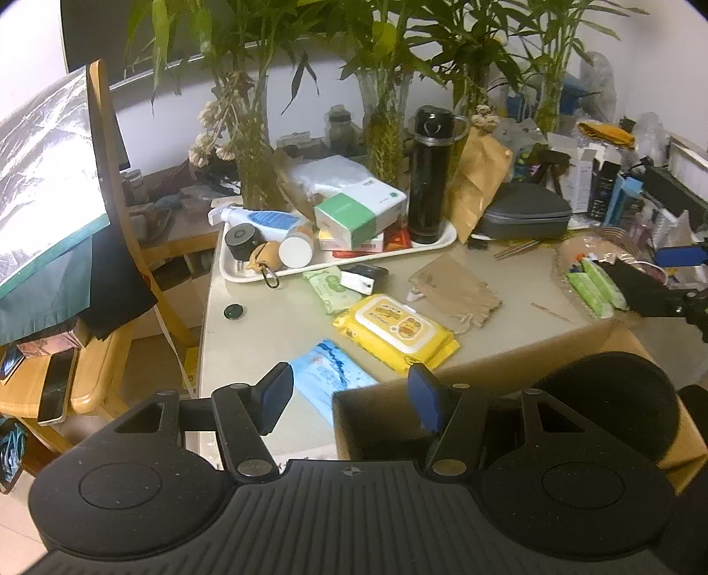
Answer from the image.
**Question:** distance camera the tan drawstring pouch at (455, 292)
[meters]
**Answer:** 0.473 m.

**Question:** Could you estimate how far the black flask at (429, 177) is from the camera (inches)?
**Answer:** 19.7 in.

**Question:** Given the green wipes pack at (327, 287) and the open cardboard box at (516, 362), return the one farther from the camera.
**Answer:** The green wipes pack.

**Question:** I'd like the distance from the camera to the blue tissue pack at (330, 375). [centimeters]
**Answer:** 38.1 cm.

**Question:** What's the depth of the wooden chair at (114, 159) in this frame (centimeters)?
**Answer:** 52.7 cm.

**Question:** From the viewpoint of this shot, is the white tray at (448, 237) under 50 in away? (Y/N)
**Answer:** Y.

